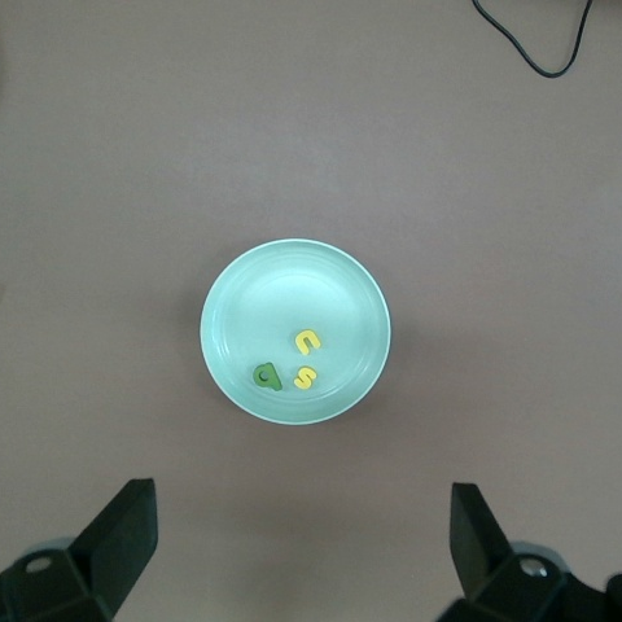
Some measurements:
**Across and up/down, how far is the blue plate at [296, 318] from where the TCP is pointing, in meters? Leave out the unit. Positive means left and up.**
[0.035, 0.010]

**In the approach direction, what's the distance between the fingertips and the blue plate, in meters? Leave out the unit.**
0.385

